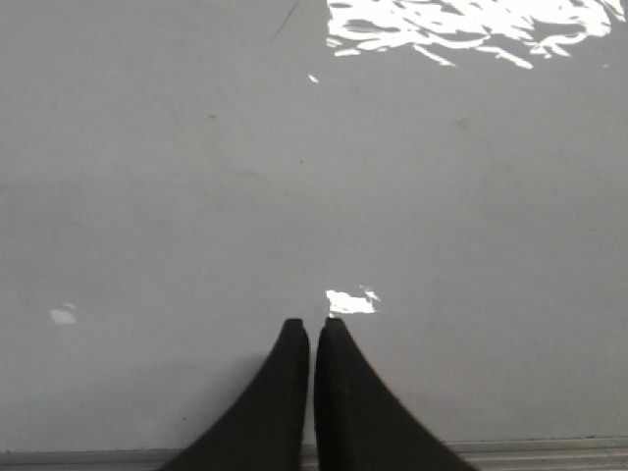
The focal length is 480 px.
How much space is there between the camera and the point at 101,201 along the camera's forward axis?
0.150 metres

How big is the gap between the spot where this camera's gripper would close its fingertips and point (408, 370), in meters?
0.042

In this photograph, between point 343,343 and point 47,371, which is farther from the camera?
point 47,371

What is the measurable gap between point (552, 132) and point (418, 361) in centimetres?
8.7

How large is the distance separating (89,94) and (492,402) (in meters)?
0.156

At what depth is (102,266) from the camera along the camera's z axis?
147mm

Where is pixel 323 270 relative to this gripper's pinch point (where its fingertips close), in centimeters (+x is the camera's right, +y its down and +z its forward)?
(0.3, -1.6, 3.2)

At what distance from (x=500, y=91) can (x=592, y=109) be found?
3.1 cm

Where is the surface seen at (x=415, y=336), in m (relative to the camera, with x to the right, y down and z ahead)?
(0.030, 0.036, 0.146)

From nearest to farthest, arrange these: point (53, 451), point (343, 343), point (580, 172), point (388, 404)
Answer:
point (388, 404), point (343, 343), point (53, 451), point (580, 172)

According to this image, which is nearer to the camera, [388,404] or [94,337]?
[388,404]

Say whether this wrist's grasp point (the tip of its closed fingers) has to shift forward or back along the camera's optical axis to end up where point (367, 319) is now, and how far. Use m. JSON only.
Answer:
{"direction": "forward", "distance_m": 0.030}

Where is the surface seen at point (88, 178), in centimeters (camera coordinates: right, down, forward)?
(-7.0, -1.2, 15.1)

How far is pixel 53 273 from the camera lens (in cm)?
14.6

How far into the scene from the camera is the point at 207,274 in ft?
0.483

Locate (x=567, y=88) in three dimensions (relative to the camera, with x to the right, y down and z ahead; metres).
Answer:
(0.085, -0.043, 0.165)

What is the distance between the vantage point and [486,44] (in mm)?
166

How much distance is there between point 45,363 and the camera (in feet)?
0.461

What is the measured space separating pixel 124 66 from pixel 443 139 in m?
0.107

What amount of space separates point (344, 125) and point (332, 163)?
14 mm

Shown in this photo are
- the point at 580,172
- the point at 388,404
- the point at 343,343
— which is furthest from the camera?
the point at 580,172

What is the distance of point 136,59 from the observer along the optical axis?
0.160m

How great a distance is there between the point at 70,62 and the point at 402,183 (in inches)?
4.51

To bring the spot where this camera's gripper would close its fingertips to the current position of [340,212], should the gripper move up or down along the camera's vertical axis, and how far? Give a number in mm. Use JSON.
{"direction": "up", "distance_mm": 34}

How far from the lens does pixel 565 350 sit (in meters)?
0.147

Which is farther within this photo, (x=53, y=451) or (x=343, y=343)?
(x=53, y=451)

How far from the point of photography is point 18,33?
6.26 inches
